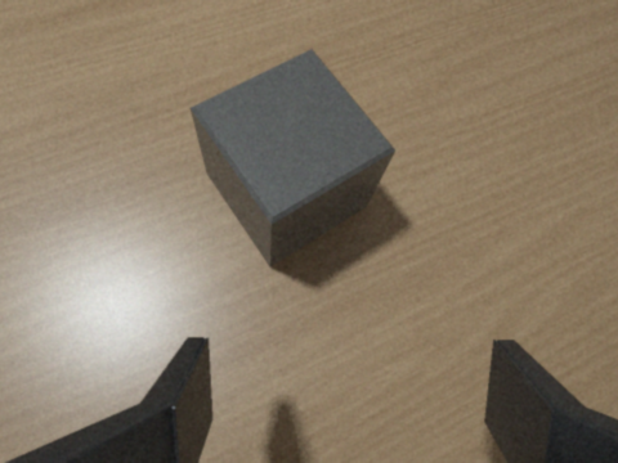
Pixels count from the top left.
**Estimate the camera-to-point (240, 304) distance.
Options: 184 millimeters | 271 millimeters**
184 millimeters

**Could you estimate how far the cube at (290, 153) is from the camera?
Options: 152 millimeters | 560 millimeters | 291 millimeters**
152 millimeters

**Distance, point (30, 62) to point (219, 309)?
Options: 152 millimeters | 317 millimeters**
152 millimeters

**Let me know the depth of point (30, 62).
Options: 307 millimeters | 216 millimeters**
216 millimeters

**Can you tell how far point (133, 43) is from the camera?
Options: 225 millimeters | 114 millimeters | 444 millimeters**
225 millimeters

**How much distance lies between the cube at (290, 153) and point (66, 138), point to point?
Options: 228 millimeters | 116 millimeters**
116 millimeters

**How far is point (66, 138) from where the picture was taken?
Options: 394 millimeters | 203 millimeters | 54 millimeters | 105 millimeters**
203 millimeters

